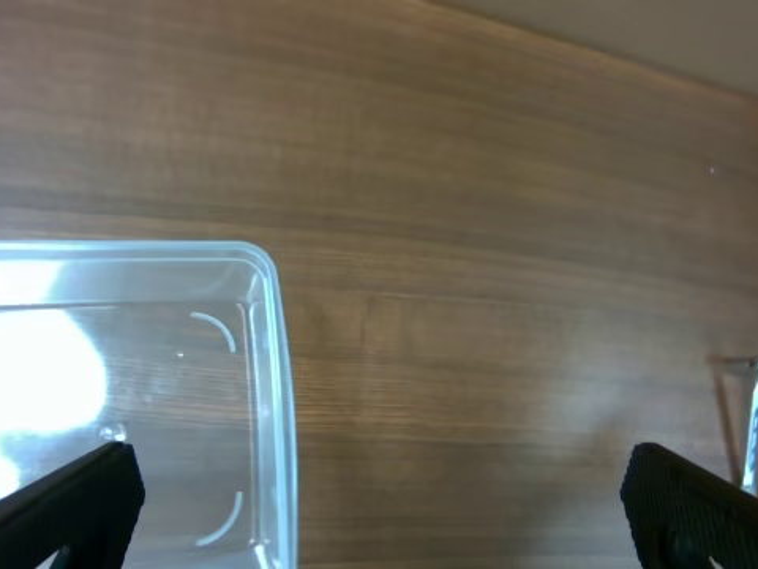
quick check: the container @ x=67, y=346 left or right of the tool tip Left.
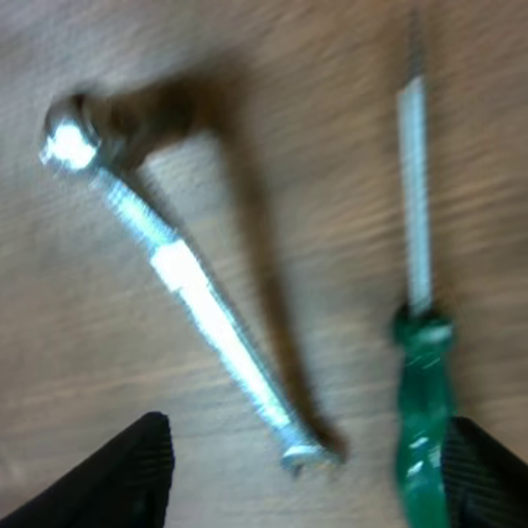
quick check: the silver wrench left or right of the tool tip Left.
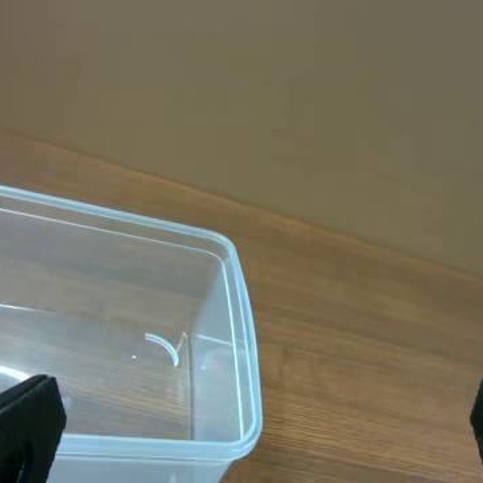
quick check: the container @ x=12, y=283 left or right of the tool tip Left.
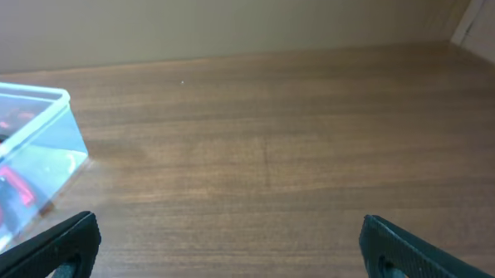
quick check: the container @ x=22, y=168 left or right of the tool tip Left.
